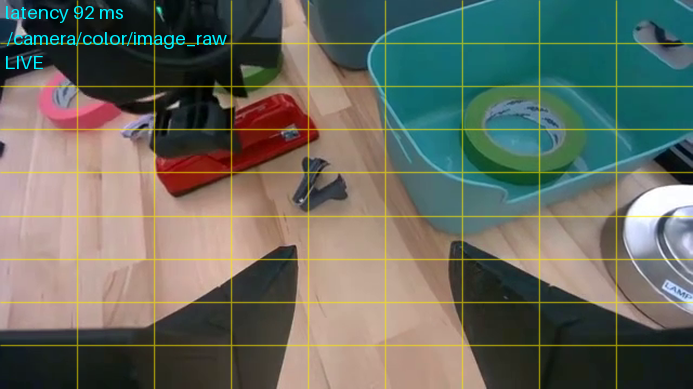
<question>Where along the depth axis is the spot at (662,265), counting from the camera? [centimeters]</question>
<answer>Around 27.1 centimetres</answer>
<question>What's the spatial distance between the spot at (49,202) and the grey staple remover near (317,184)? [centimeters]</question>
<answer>Around 32.2 centimetres</answer>
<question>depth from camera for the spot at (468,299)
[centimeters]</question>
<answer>Around 9.2 centimetres</answer>
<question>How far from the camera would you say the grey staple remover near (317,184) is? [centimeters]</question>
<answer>Around 38.5 centimetres</answer>
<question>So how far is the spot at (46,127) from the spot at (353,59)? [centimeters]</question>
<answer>Around 43.4 centimetres</answer>
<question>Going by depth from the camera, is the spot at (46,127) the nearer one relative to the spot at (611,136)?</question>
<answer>No</answer>
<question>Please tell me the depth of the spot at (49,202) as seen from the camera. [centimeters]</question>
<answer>Around 41.2 centimetres</answer>
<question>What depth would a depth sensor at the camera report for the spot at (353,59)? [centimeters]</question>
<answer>Around 45.4 centimetres</answer>
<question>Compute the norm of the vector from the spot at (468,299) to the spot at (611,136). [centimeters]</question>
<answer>Around 39.1 centimetres</answer>
